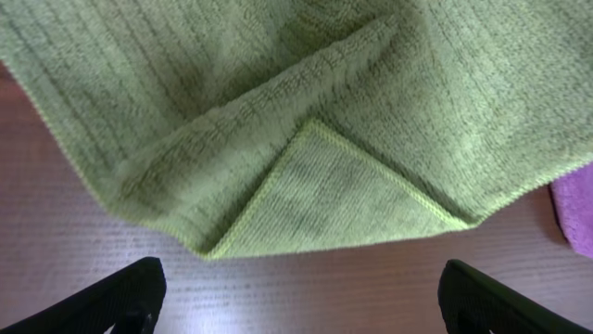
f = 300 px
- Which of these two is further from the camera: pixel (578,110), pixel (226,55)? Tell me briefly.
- Comparing pixel (226,55) and pixel (578,110), the more distant object is pixel (578,110).
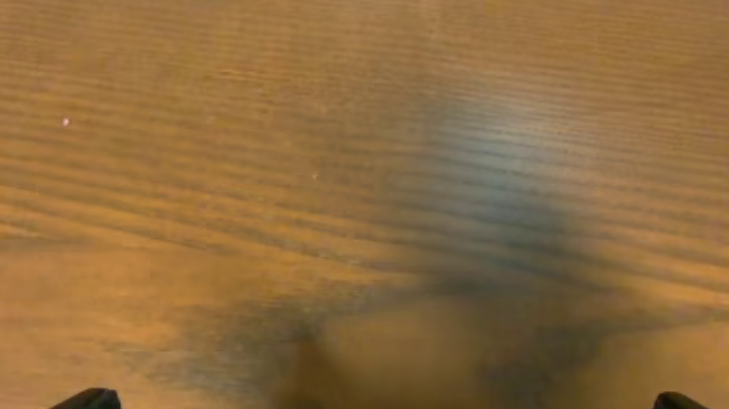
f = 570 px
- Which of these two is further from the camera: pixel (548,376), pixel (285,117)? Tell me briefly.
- Comparing pixel (285,117) and pixel (548,376), the more distant object is pixel (285,117).
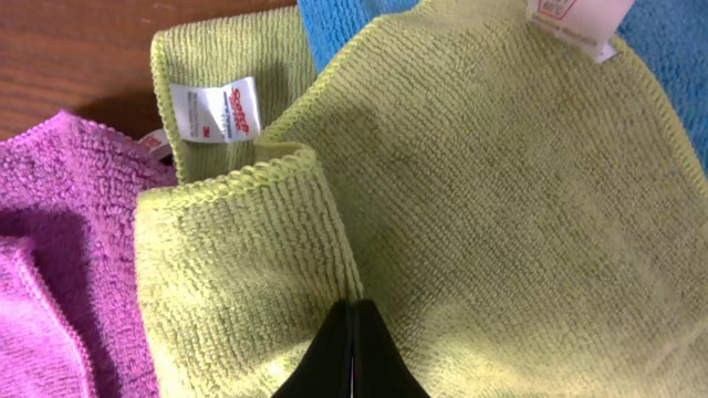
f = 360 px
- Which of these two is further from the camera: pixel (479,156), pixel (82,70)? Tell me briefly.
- Comparing pixel (82,70) and pixel (479,156), the more distant object is pixel (82,70).
